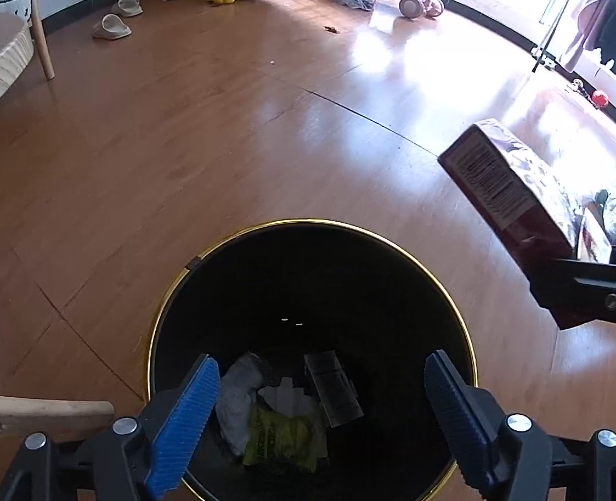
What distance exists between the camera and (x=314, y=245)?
0.298 m

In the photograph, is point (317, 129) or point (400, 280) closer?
point (400, 280)

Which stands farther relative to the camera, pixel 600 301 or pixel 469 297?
pixel 469 297

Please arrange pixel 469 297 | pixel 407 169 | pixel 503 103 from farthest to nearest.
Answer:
pixel 503 103 → pixel 407 169 → pixel 469 297

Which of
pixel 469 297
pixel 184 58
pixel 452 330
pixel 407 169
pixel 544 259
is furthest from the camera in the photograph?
pixel 184 58

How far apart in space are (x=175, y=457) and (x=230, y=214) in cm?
54.1

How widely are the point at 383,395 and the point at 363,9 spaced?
1916mm

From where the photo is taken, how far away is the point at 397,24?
1437 millimetres

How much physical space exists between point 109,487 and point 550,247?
0.498 feet

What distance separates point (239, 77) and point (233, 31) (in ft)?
1.352

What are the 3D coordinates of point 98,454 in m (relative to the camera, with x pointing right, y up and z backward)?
(-0.050, -0.046, -0.056)

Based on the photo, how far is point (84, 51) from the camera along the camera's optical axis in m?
0.938

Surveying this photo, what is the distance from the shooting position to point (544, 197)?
4.12 inches

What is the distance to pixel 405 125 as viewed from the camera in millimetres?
843

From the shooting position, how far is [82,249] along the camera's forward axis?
19.84 inches

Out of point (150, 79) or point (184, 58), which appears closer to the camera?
point (150, 79)

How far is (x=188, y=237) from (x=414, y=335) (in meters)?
0.406

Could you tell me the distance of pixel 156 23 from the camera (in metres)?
1.101

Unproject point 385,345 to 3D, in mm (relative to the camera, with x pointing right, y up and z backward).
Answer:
(87, -107, -361)

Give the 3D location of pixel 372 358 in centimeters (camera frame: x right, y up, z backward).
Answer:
(7.8, -13.2, -39.2)

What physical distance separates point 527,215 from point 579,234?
0.029 meters

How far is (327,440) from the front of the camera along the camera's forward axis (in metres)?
0.381

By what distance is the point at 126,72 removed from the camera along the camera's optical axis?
840 mm
